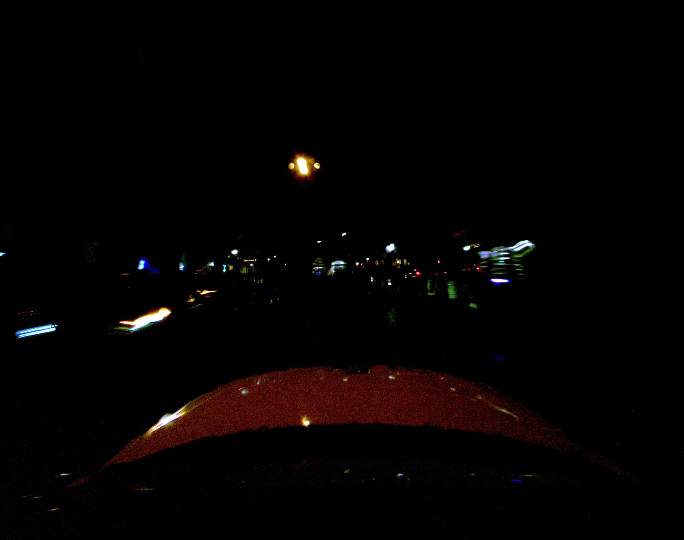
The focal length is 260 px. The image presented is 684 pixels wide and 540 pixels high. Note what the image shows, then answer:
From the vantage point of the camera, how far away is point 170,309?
13.8 ft

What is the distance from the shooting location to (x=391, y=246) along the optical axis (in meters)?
23.0

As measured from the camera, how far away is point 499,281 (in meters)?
8.28

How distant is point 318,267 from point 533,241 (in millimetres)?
26676

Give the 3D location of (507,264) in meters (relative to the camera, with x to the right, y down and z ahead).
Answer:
(4.92, -0.12, 7.81)

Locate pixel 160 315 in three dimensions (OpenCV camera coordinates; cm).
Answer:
(-292, 73, 401)

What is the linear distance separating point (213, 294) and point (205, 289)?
186 mm

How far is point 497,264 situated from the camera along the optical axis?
28.4 feet

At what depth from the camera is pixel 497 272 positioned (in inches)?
346

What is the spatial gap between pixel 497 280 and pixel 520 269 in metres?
0.84

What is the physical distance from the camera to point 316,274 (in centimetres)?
3200

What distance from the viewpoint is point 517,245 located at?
771cm

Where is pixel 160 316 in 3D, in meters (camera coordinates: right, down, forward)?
(-2.95, 0.75, 4.06)

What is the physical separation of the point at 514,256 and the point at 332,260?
27.2 m

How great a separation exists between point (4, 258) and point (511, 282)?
1591 centimetres

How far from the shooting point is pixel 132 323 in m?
3.71

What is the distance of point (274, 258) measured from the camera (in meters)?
33.1
